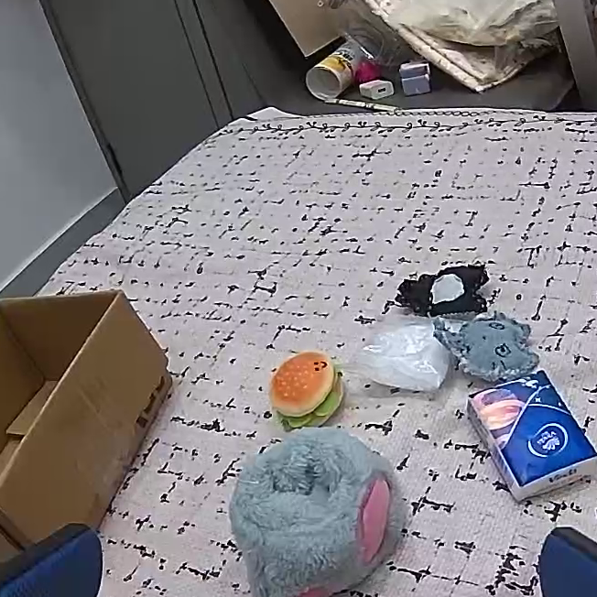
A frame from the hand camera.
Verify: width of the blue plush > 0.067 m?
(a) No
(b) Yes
(b) Yes

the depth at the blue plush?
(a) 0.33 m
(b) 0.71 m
(a) 0.33 m

